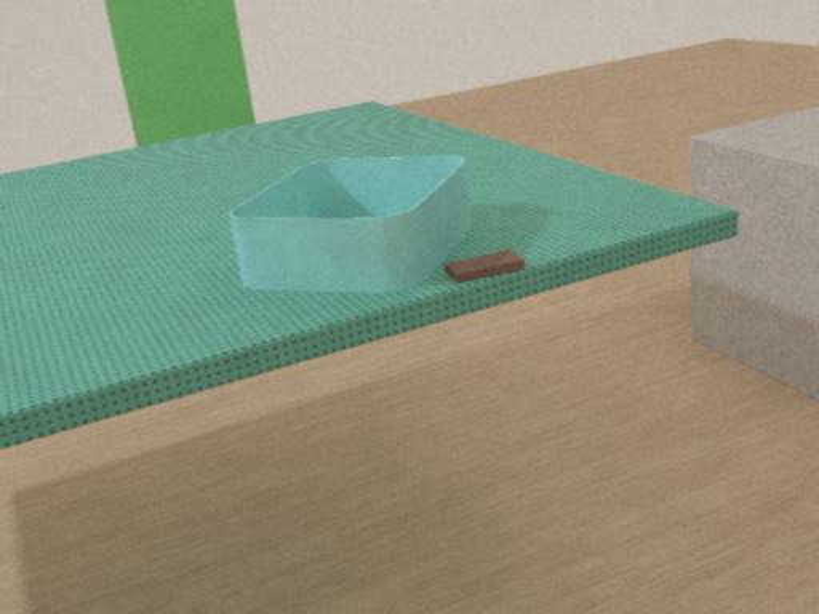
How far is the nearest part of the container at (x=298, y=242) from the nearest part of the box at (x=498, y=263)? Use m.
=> 0.015m
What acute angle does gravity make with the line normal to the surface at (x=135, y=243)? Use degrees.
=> 0 deg
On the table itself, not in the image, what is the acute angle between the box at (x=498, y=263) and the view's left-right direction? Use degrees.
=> 18 deg
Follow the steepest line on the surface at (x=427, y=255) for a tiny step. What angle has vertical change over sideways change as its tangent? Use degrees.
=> 90 deg
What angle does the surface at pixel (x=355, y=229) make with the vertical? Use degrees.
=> 0 deg
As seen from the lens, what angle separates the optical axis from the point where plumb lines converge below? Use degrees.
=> 68 deg
